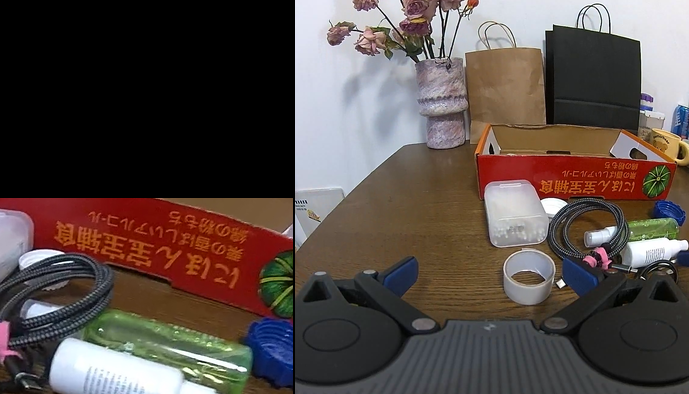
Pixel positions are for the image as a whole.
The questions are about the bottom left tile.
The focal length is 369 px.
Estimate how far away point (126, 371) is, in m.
0.171
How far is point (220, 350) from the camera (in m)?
0.188
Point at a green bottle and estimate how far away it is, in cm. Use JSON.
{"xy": [168, 345], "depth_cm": 19.1}
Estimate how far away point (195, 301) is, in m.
0.287
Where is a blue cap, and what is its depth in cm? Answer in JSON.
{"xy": [284, 345], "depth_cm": 22.1}
